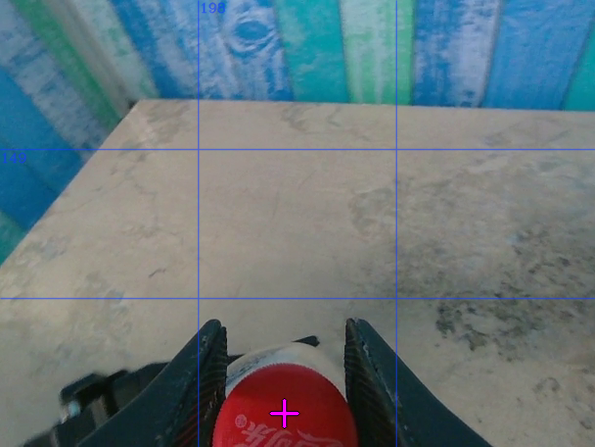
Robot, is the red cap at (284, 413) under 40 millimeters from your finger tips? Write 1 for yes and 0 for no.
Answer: 1
